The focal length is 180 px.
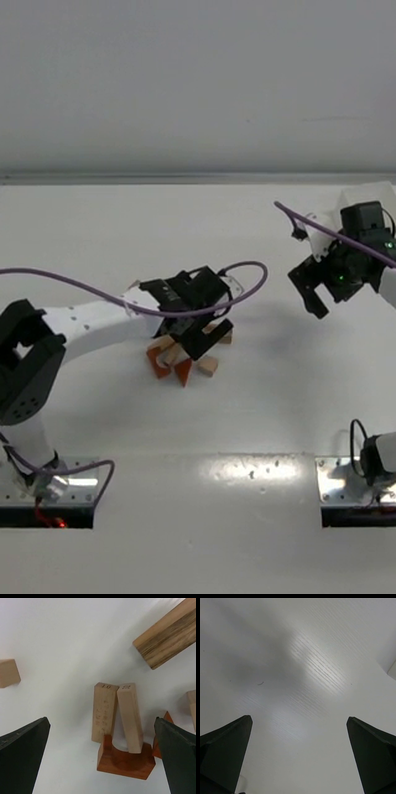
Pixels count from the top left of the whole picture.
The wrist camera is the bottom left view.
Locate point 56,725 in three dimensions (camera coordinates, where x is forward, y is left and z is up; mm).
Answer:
(254, 58, -42)

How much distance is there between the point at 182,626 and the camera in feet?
0.42

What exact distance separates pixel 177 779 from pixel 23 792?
0.09 m

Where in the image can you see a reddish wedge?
(157,750)

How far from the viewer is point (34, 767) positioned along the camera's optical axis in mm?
122

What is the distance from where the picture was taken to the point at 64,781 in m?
0.30

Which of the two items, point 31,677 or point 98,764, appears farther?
point 31,677

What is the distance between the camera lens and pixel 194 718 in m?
0.15

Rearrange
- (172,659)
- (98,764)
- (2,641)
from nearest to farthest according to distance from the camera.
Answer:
(172,659) → (98,764) → (2,641)

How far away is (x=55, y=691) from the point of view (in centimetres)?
23.0

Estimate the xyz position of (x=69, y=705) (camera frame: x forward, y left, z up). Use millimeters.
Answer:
(232, 37, -12)

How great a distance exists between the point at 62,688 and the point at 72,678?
2.2 cm

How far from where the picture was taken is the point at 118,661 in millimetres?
185

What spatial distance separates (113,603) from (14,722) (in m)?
0.23

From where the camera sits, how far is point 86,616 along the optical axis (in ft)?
0.59

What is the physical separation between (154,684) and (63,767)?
202 mm

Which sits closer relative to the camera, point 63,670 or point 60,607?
point 60,607

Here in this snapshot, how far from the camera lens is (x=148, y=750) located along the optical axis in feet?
0.67

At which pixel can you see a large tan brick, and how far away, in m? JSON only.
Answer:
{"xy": [178, 628], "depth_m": 0.129}
